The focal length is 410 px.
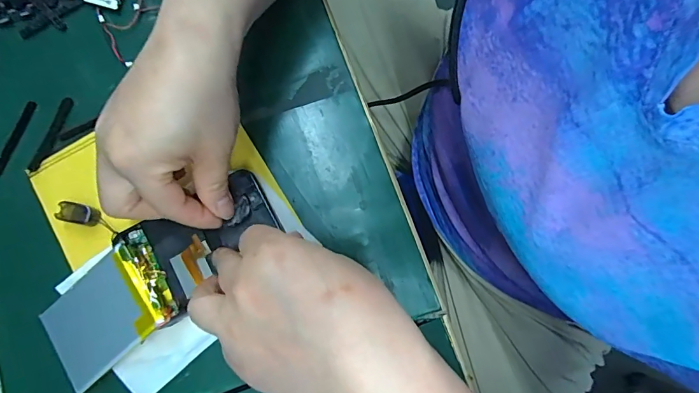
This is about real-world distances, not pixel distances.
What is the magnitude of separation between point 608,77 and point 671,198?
6.3 cm

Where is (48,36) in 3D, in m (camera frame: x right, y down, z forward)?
(-0.242, -0.129, 0.331)

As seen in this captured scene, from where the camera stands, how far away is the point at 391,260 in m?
0.29

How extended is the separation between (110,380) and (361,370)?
0.20 metres

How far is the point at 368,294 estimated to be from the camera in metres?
0.20

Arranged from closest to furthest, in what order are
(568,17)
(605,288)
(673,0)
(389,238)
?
(673,0)
(568,17)
(605,288)
(389,238)

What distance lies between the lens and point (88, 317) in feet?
0.89

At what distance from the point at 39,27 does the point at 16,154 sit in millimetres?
106

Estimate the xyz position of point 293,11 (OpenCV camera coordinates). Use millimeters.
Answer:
(-44, -145, 322)

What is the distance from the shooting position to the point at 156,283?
10.91 inches

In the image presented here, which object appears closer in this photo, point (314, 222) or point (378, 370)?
point (378, 370)

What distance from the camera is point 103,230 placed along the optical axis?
0.29 m

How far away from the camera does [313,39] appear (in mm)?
328

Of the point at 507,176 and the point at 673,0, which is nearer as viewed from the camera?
the point at 673,0

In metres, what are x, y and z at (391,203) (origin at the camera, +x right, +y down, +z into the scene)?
(0.031, 0.005, 0.304)

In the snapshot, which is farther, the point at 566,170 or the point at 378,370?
the point at 566,170

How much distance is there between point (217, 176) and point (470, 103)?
0.17m

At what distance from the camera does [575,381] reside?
434 mm

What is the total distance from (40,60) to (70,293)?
18.9cm

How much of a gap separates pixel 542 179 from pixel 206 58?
20.5 cm

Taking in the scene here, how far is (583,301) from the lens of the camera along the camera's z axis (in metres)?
0.24

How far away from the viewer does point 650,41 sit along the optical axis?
0.18 m

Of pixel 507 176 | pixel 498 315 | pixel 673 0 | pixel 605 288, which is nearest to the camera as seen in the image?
pixel 673 0
